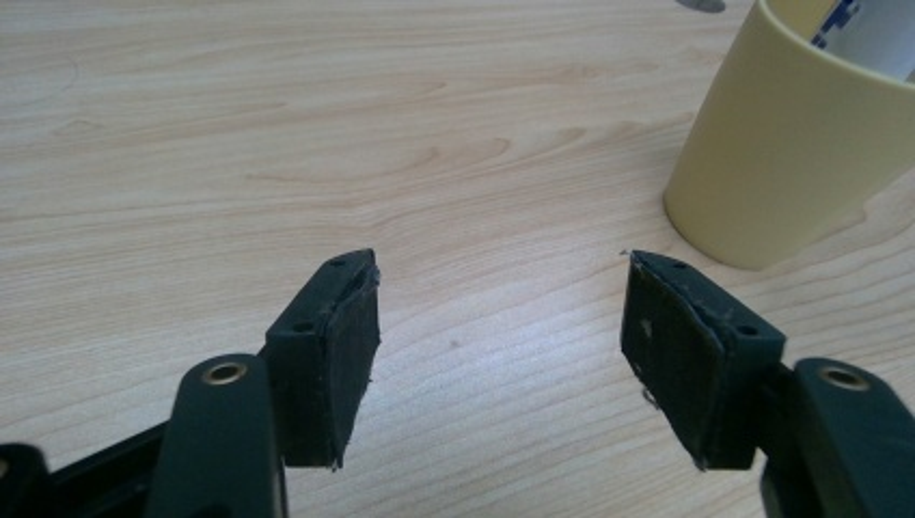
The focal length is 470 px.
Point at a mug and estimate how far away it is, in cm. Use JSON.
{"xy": [790, 152], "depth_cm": 17.4}
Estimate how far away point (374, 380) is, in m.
0.175
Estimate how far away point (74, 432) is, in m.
0.153
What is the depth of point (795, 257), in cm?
23.6
